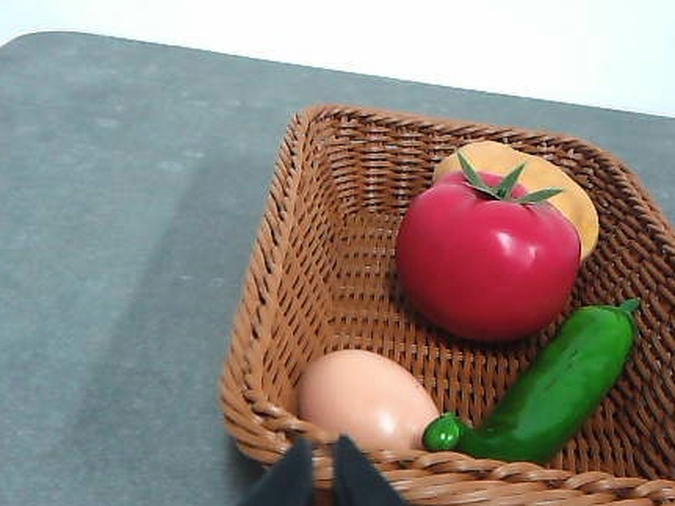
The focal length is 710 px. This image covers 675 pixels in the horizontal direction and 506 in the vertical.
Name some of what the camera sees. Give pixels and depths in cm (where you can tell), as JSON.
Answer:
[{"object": "green pepper", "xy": [559, 381], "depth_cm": 27.7}, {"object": "pale egg", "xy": [360, 400], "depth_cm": 24.0}, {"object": "orange-yellow fruit", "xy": [570, 207]}, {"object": "wicker basket", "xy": [281, 304], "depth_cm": 26.0}, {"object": "tomato", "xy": [486, 259], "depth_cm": 30.3}]

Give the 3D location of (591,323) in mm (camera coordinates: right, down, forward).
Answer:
(108, 30, 306)

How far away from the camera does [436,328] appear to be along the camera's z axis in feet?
1.133

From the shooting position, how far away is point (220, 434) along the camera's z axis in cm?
27.9

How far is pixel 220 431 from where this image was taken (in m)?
0.280

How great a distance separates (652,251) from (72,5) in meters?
0.572

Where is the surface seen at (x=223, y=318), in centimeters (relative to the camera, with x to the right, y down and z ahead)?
(-5.6, 3.2, 34.3)

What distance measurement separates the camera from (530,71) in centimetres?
71.8

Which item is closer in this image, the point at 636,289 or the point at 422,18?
the point at 636,289

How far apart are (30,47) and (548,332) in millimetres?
541

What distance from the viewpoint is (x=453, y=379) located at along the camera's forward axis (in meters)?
0.314

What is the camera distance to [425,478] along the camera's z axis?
198mm

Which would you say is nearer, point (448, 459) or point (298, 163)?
point (448, 459)

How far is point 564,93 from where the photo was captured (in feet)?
2.394

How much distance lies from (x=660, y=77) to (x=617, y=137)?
0.105 meters

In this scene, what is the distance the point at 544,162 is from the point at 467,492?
0.770ft

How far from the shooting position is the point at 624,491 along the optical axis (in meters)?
0.202

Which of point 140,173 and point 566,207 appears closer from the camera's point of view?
point 566,207
